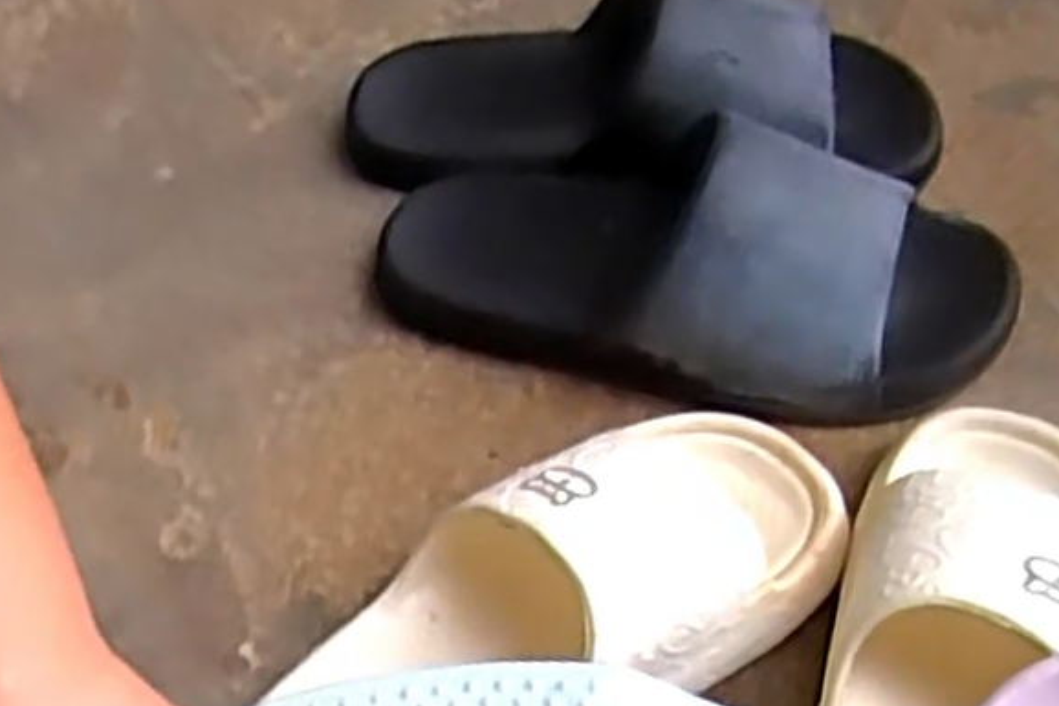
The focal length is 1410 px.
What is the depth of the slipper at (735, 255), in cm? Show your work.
Opposite edges: (405, 196), (1007, 343)
Real size across the line of sight ≈ 25.1 cm
Apparent size = √((1007 − 405)² + (343 − 196)²) = 620 px
Distance = focal length × real size / apparent size = 1410 × 25.1 / 620 = 57.1 cm
